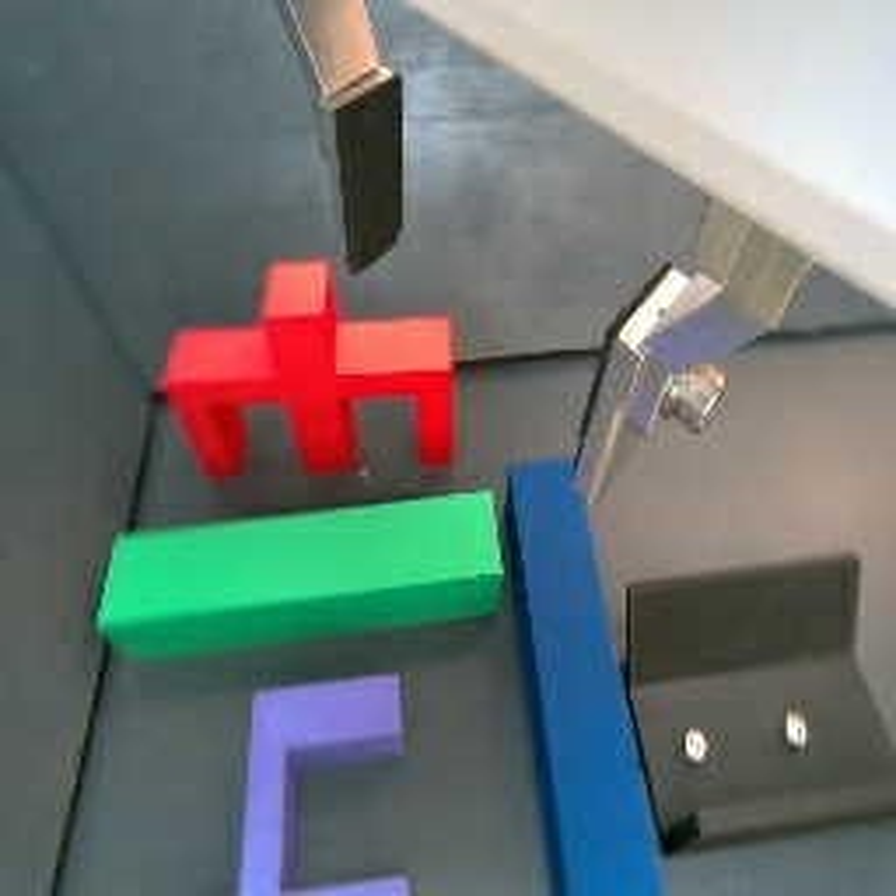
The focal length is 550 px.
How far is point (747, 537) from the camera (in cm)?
32.0
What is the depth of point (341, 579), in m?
0.27
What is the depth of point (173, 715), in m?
0.28
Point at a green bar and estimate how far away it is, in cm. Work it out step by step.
Position in the image: (274, 579)
Opposite edges: (103, 600), (499, 554)
Apparent size = √((499 - 103)² + (600 - 554)²) = 399 px
Physical size ≈ 19.8 cm
Depth = focal length × physical size / apparent size = 550 × 19.8 / 399 = 27.3 cm
